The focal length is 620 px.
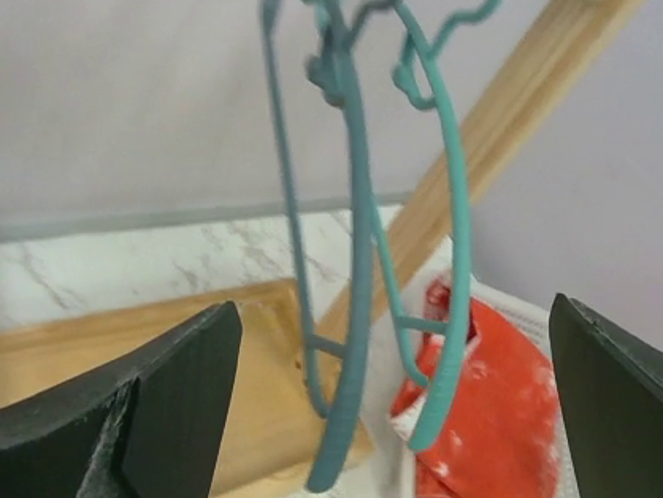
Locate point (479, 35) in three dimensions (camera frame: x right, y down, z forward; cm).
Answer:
(20.6, -29.6, 83.8)

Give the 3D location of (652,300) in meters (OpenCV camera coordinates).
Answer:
(0.434, 0.070, 0.799)

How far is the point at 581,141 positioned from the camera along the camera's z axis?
34.06 inches

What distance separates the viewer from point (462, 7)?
0.78 metres

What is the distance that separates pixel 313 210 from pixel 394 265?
16.27 inches

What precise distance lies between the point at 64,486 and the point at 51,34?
609 mm

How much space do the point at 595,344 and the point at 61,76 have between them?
2.093 ft

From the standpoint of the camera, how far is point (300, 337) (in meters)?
0.76

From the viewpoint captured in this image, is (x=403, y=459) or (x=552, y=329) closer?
(x=552, y=329)

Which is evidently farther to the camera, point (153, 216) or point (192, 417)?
point (153, 216)

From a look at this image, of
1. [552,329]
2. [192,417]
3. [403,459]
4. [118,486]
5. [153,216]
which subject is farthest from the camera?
[153,216]

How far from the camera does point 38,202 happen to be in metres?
0.76

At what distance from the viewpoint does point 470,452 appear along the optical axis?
65.1 centimetres

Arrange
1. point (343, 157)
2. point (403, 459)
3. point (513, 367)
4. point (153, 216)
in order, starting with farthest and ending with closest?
point (343, 157) → point (153, 216) → point (513, 367) → point (403, 459)

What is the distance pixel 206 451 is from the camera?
0.13 metres

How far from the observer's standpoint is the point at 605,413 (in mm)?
107

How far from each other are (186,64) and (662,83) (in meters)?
0.58

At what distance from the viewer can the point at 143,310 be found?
69.9cm

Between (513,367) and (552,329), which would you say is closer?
(552,329)

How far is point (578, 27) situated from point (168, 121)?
501mm

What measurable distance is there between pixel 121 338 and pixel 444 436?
1.197 ft

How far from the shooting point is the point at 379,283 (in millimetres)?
586

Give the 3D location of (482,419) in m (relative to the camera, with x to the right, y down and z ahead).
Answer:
(0.171, 0.192, 0.689)
